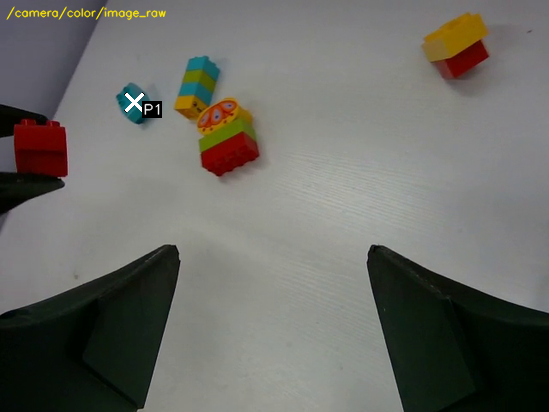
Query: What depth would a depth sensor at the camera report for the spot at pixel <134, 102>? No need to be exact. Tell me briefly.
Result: Approximately 19 in.
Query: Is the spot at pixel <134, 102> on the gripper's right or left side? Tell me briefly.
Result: I'm going with left.
